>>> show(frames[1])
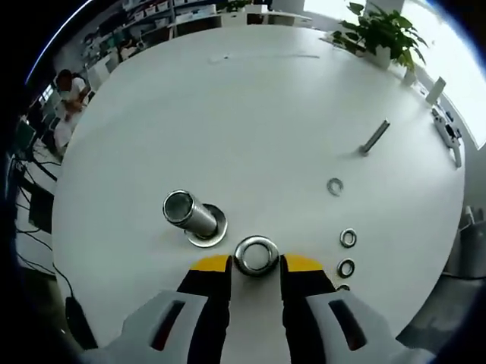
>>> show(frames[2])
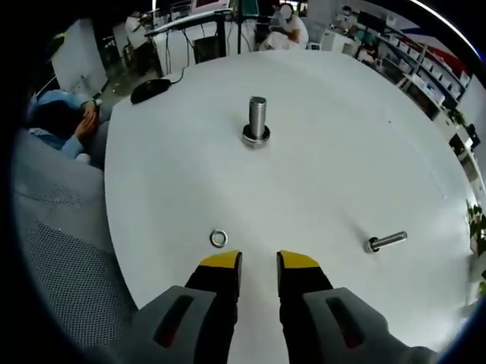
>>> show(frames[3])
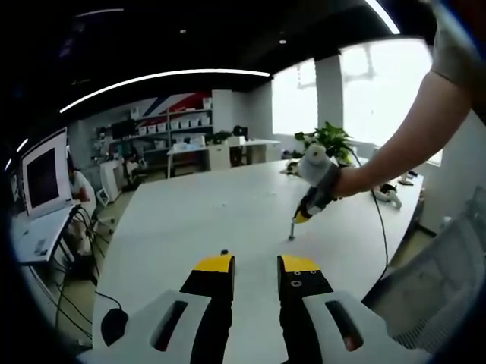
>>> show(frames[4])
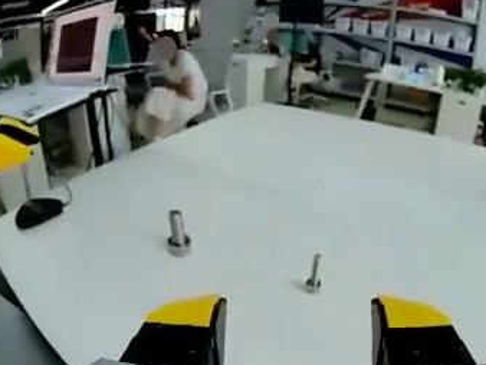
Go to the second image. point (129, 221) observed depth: 15.3 cm
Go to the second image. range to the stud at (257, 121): 17.7 cm
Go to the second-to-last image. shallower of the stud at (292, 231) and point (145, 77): The stud at (292, 231)
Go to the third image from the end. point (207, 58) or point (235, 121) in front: Point (235, 121)
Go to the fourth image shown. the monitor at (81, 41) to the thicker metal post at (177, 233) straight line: 68.5 cm
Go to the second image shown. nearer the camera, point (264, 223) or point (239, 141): Point (264, 223)
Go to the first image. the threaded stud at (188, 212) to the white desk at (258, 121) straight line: 15.6 cm
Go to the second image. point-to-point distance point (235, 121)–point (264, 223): 15.8 cm
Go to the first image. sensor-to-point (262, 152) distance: 17.7 cm
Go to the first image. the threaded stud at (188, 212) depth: 8.3 cm
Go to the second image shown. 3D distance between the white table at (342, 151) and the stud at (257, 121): 13.6 cm
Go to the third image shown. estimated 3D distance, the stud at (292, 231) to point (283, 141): 412.3 cm
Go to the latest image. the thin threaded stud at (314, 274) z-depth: 36.0 cm
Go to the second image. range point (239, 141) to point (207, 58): 219.6 cm
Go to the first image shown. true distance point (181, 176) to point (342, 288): 20.5 cm
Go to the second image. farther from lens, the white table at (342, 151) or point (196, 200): The white table at (342, 151)
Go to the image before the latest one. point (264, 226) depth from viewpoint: 51.5 cm
